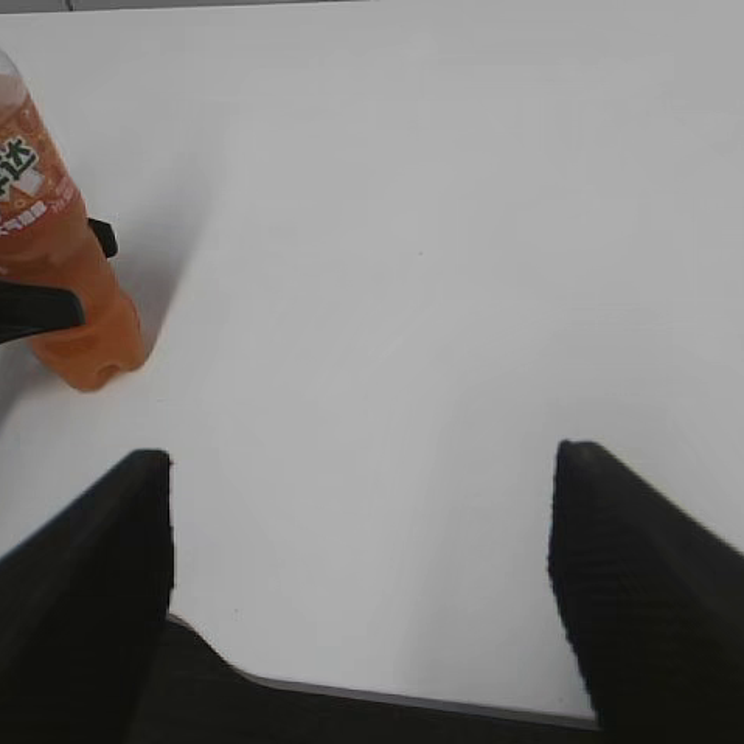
Q: Say whether the bottle at (19, 204) is less than 50 centimeters from the pincer tips.
A: Yes.
